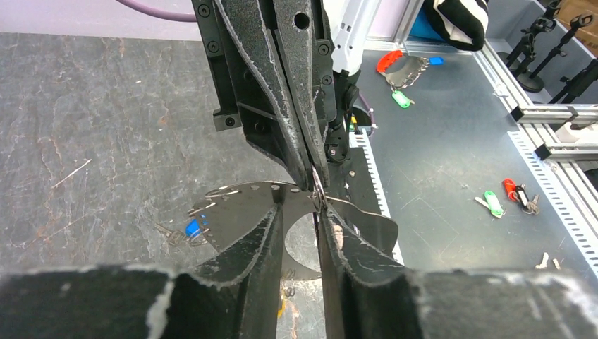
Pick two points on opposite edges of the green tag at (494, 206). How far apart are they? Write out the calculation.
Real span ≈ 5.3 cm
Edge pixels: (487, 190), (499, 217)
Apparent span = sqrt((499 - 487)^2 + (217 - 190)^2) = 30 px
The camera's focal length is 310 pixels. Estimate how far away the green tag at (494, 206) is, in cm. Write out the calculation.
Depth = focal length * real span / apparent span = 310 * 5.3 / 30 = 54.8 cm
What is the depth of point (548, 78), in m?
1.07
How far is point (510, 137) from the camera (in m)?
0.68
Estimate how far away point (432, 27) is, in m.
0.80
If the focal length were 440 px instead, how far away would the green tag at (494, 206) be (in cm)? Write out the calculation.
Depth = focal length * real span / apparent span = 440 * 5.3 / 30 = 77.7 cm
